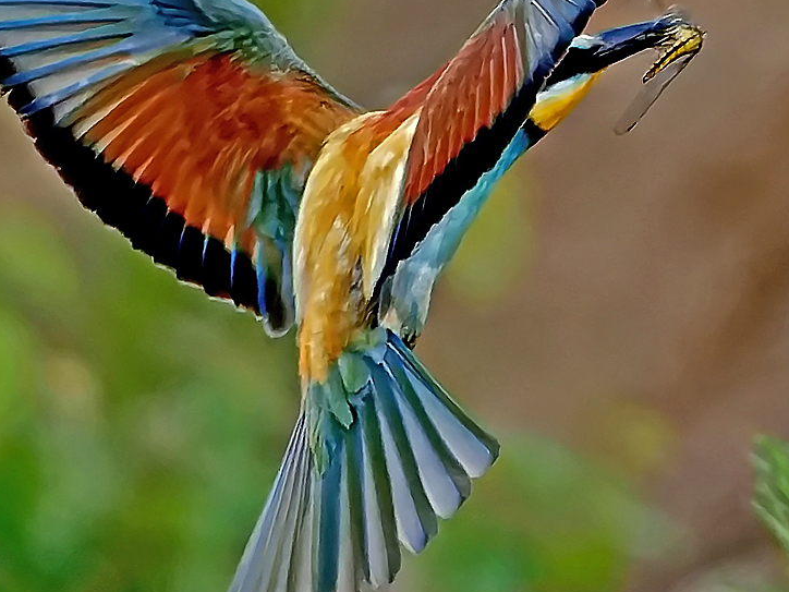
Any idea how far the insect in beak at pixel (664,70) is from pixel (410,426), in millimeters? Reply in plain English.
A string stretched from the insect in beak at pixel (664,70) to pixel (410,426) would measure 134 mm.
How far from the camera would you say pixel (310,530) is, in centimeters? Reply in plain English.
The z-distance from the camera to pixel (310,530) is 61.9 cm.
